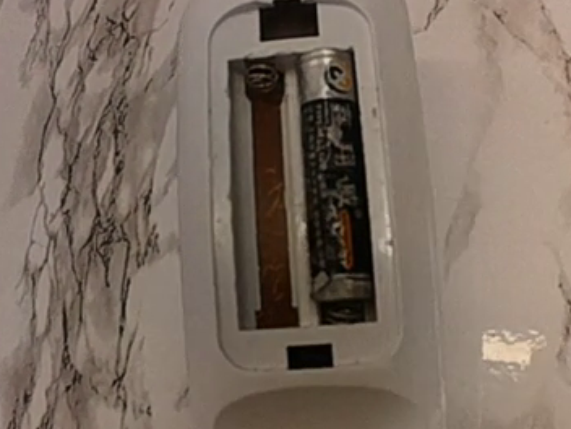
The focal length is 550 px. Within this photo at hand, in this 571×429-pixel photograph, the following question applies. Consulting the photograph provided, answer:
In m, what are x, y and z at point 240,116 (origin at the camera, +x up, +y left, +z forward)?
(0.017, 0.008, 0.091)

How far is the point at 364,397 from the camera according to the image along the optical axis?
79 millimetres

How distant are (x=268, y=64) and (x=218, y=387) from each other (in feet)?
0.177

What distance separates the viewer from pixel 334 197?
8.7 cm

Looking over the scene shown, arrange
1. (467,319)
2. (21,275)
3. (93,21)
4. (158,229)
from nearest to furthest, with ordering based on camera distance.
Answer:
1. (467,319)
2. (158,229)
3. (21,275)
4. (93,21)

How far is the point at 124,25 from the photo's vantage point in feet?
0.651

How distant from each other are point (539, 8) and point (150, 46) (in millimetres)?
129

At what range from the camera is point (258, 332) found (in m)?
0.084

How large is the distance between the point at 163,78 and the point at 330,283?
0.384 feet

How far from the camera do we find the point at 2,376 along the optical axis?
0.177 m

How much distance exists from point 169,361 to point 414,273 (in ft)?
0.272

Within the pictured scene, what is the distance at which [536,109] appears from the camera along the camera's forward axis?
113 mm

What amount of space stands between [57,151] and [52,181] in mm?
12

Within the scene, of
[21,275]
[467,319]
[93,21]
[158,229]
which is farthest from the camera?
[93,21]

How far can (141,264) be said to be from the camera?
15.6cm

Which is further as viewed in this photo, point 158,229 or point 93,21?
point 93,21

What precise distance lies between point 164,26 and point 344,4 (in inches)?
4.40

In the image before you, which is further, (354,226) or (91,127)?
(91,127)

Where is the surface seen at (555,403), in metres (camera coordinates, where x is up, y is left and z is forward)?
(-0.037, -0.053, 0.094)

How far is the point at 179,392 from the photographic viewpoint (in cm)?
13.7

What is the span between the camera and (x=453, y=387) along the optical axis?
0.343 feet

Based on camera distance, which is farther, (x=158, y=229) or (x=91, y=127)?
(x=91, y=127)

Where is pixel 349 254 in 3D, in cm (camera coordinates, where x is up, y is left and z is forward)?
(-0.6, -1.0, 8.5)
